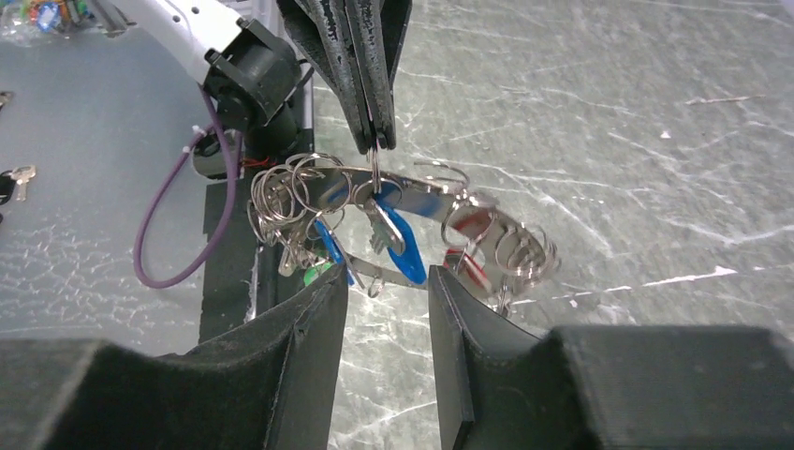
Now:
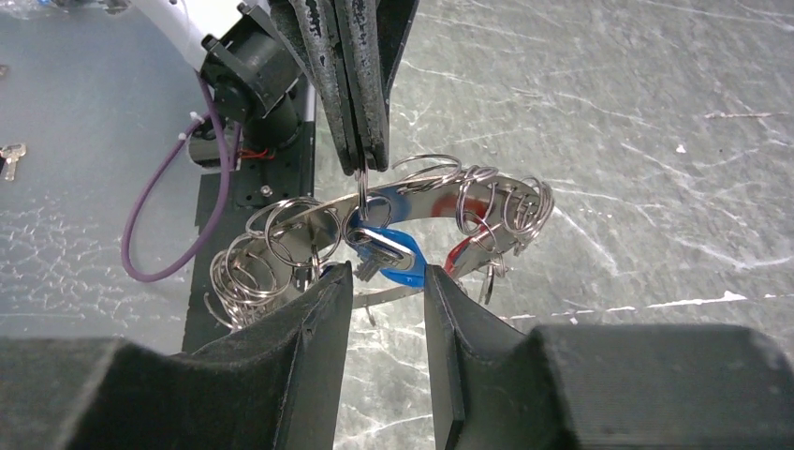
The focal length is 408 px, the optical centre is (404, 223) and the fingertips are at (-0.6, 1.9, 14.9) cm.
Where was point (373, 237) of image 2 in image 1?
[381, 214]
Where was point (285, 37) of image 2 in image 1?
[298, 44]
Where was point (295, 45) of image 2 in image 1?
[308, 50]
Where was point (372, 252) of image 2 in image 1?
[381, 229]
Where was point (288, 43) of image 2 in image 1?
[302, 49]
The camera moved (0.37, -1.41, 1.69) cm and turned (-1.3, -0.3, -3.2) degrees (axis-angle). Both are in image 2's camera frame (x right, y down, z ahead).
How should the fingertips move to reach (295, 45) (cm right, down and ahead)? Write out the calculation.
In image 1: (308, 50)
Lens distortion: small
With the camera's turn undone = (308, 50) rotated by (1.3, 0.3, 3.2) degrees = (319, 34)
Parallax in x = 319 - 295 = 24 px
Pixels from centre = 319 - 404 = -85 px
Depth = (focal length * move right - pixels from centre * move ahead) / parallax = (408 * 0.37 - (-85) * 1.69) / 24 = (150.96 - (-143.65)) / 24 = 294.61 / 24 = 12.3 cm
Right of the camera = (x - centre x) * depth / focal length = (295 - 404) * 12.3 / 408 = -3.3 cm
Down from the camera = (y - centre y) * depth / focal length = (45 - 223) * 12.3 / 408 = -5.4 cm
Offset = (right, down, depth) - fingertips = (-3.3, -5.4, 12.3) - (-0.6, 1.9, 14.9) = (-2.7, -7.3, -2.6) cm
Between the fingers? no
